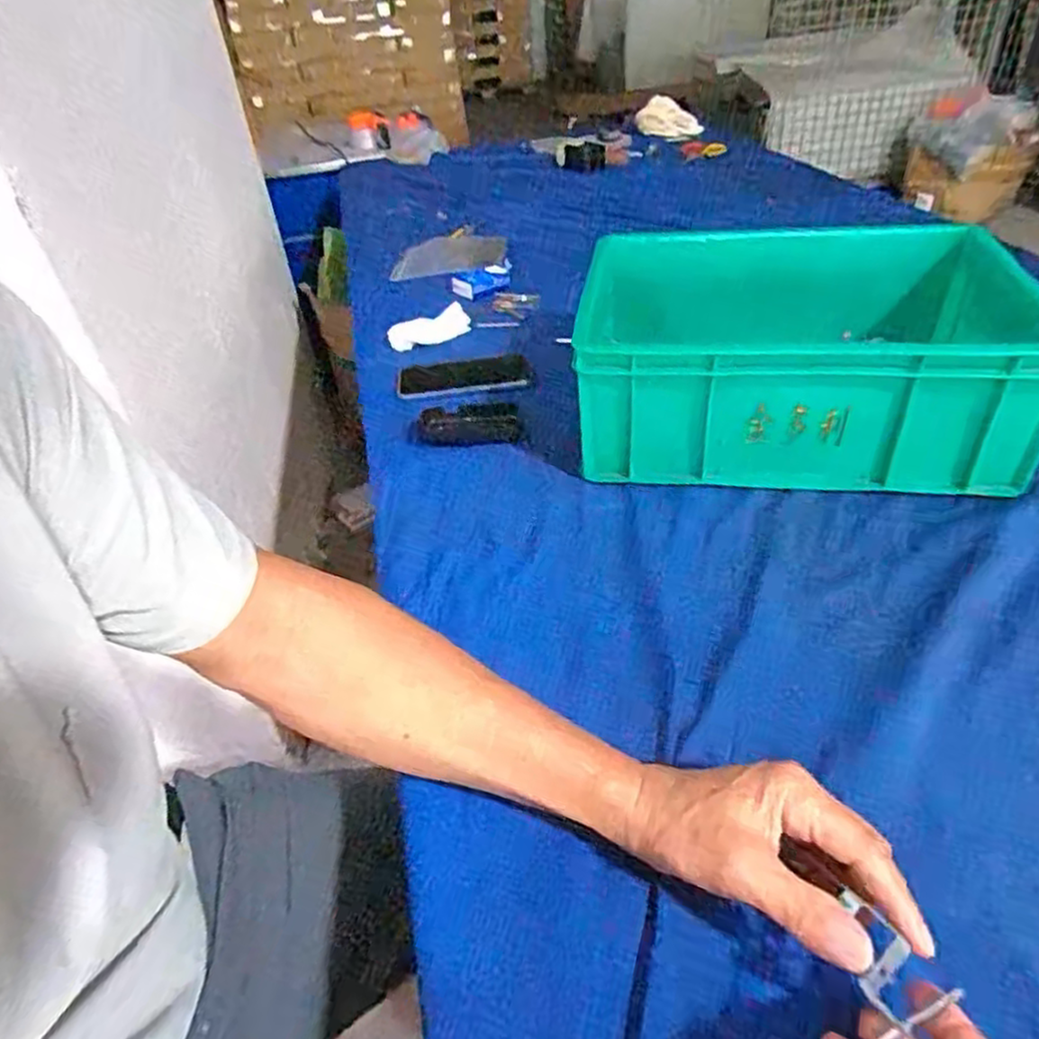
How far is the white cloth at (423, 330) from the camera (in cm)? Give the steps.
Edges: (389, 345), (468, 315)
Physical size ~ 11.8 cm
Size in pixels = sqrt((468 - 389)**2 + (345 - 315)**2) = 85 px
Focal length ~ 710 px
Distance = focal length * physical size / size in pixels = 710 * 11.8 / 85 = 98.6 cm
